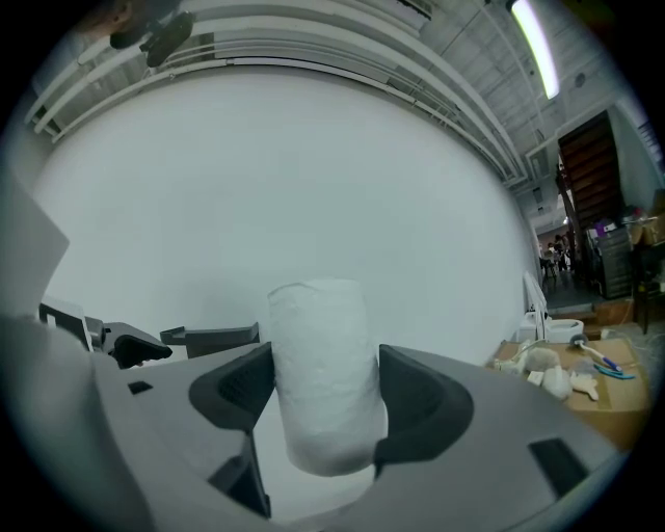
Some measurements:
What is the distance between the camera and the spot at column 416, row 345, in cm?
around 43 centimeters
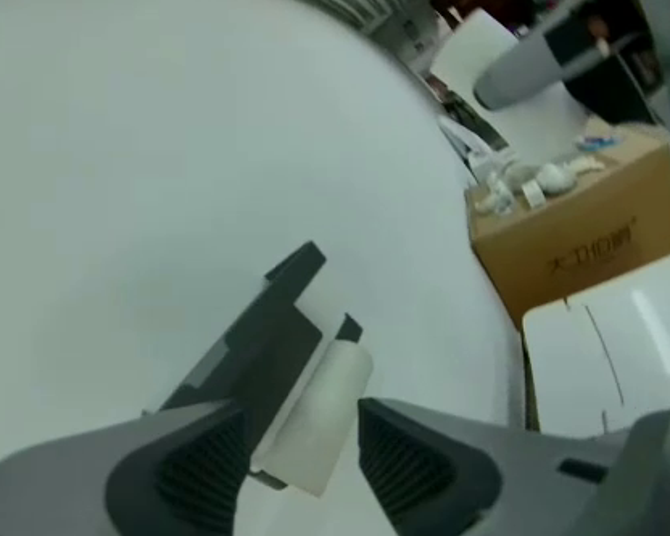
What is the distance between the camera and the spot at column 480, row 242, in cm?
around 84 centimeters
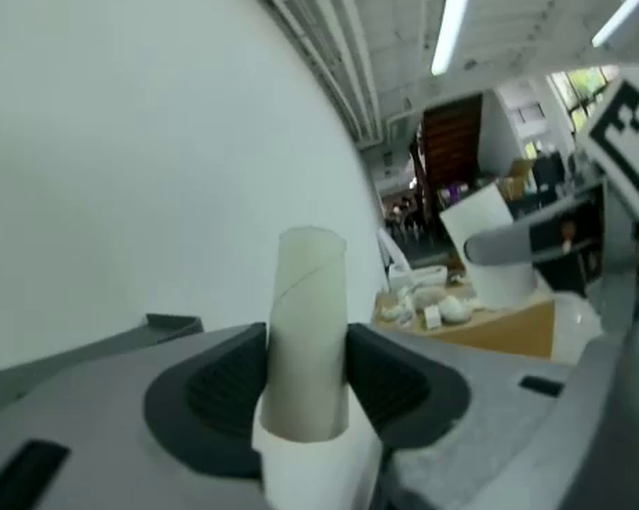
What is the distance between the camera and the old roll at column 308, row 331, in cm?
around 11 centimeters
